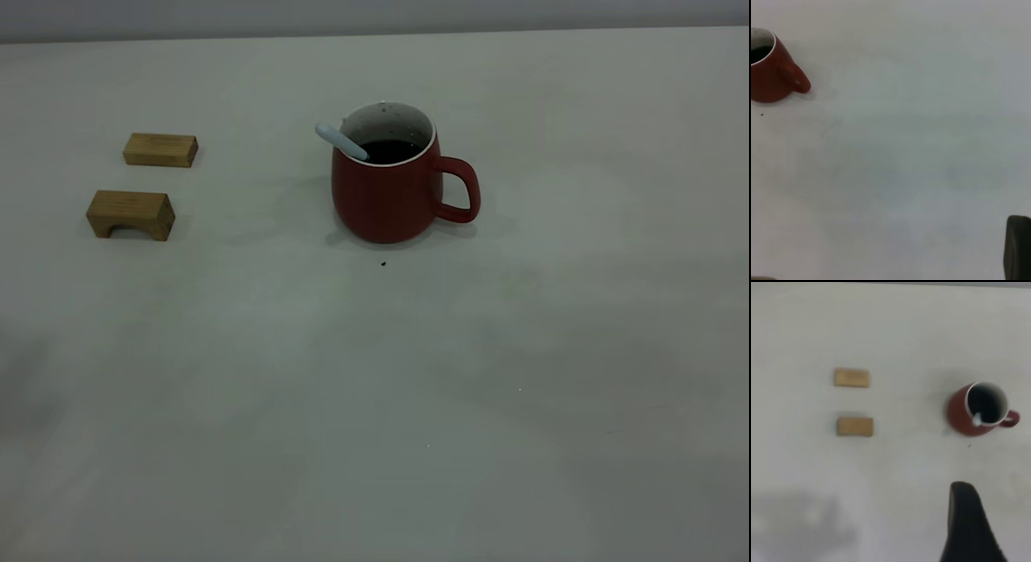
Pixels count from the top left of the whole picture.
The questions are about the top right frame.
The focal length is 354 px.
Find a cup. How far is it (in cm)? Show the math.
Position in the image: (763, 73)
Edges: (774, 33), (774, 101)
Apparent size = 101 - 33 = 68 px
Actual size ≈ 10.9 cm
Distance = focal length * actual size / apparent size = 354 * 10.9 / 68 = 56.7 cm
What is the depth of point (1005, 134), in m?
0.55
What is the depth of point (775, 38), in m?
0.52
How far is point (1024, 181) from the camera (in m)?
0.51
